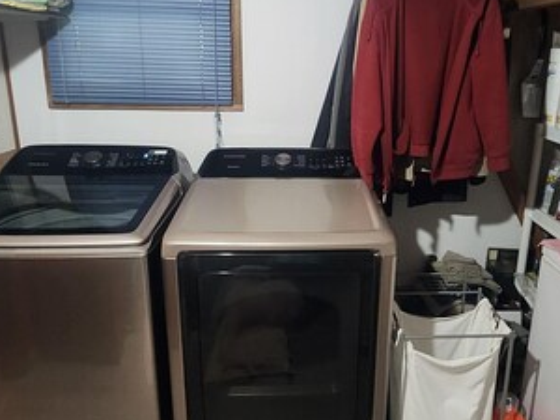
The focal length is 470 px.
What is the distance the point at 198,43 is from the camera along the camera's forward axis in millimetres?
2040

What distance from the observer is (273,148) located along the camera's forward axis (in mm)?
1949

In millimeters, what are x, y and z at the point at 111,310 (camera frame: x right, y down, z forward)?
(-451, 272, 1360)

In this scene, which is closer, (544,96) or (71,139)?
(544,96)

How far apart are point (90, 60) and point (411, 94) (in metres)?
1.39

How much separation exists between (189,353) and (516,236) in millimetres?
1640

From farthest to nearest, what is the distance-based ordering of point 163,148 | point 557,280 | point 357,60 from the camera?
point 163,148 > point 357,60 > point 557,280

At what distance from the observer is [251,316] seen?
1389mm

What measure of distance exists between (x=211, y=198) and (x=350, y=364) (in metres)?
0.70

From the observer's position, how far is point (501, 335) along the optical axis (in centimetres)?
138

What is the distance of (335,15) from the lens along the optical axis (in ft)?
6.45

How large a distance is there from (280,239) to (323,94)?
3.39 ft

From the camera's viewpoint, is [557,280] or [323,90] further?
[323,90]

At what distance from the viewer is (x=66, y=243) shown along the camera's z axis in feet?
4.33

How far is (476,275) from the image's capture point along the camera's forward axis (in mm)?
2010

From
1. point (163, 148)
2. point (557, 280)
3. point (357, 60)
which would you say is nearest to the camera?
point (557, 280)

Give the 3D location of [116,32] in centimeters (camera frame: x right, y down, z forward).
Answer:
(-68, -76, 205)

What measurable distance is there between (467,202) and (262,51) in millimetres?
1184

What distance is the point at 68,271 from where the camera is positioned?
1.33 metres

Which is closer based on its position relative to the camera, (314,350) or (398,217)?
(314,350)

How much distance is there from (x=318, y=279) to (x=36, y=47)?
163 cm

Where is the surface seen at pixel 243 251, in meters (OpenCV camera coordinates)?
(-0.09, 0.11, 1.27)

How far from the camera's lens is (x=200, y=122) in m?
2.14
